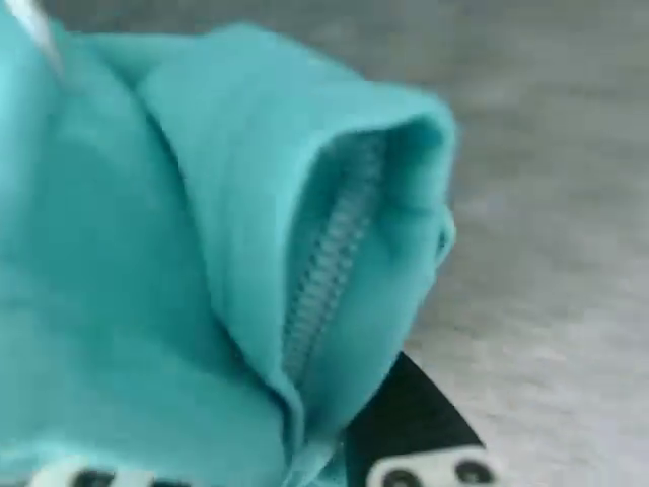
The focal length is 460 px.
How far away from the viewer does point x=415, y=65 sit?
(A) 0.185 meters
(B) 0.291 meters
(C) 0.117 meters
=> (C) 0.117 meters
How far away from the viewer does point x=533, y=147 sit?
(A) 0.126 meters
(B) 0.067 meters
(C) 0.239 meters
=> (A) 0.126 meters
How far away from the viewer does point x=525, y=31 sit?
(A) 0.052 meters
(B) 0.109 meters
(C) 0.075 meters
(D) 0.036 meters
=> (B) 0.109 meters
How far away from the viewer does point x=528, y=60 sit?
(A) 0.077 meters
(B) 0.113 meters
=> (B) 0.113 meters
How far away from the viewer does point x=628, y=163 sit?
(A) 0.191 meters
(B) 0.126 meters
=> (B) 0.126 meters
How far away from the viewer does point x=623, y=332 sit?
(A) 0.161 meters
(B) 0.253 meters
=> (A) 0.161 meters
